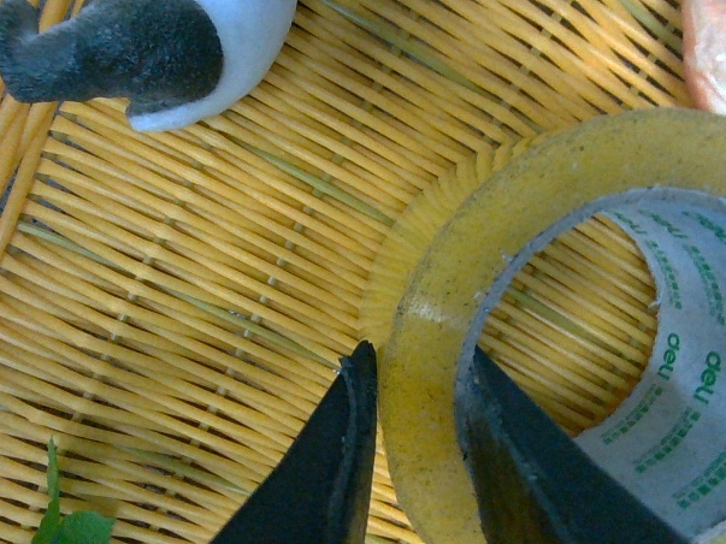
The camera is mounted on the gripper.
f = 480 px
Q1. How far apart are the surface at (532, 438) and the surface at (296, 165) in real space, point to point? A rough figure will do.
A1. 9 cm

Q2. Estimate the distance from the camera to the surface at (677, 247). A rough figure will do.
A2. 12 cm

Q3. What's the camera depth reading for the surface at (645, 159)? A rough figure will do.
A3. 9 cm

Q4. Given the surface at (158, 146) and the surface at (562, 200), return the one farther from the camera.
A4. the surface at (158, 146)

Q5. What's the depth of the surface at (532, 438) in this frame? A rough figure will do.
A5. 7 cm

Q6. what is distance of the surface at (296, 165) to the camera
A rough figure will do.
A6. 13 cm

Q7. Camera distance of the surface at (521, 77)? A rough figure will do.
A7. 14 cm

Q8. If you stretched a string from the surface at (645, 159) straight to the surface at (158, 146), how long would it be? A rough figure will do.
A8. 11 cm

